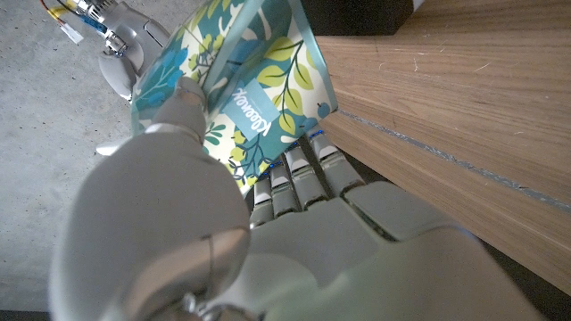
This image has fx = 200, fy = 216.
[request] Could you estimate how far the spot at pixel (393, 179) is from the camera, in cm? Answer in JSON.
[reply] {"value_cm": 61.6}
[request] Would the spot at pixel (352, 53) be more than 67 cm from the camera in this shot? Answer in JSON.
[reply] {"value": false}
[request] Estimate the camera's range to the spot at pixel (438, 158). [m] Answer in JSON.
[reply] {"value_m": 0.374}
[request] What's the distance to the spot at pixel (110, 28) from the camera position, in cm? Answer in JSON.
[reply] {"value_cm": 30.1}
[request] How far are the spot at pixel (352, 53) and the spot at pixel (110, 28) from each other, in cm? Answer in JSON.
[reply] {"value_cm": 38.5}
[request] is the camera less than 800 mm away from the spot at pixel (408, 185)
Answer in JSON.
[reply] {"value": true}
